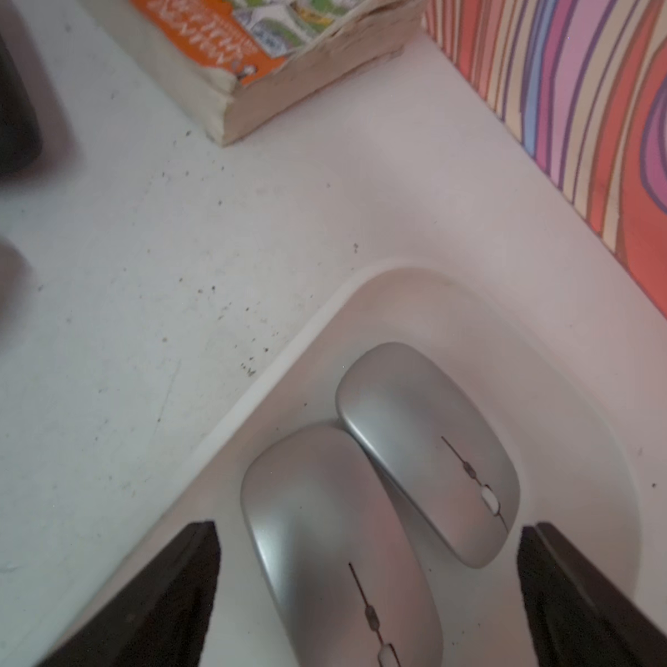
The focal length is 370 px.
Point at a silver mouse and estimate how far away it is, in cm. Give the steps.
Location: (419, 427)
Edges: (359, 359), (509, 530)
Size in pixels = √((509 - 359)² + (530 - 359)²) = 227 px
Real size ≈ 11.0 cm
Depth = focal length · real size / size in pixels = 370 · 11.0 / 227 = 17.9 cm
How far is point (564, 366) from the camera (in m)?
0.267
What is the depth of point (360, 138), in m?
0.260
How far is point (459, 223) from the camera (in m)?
0.273
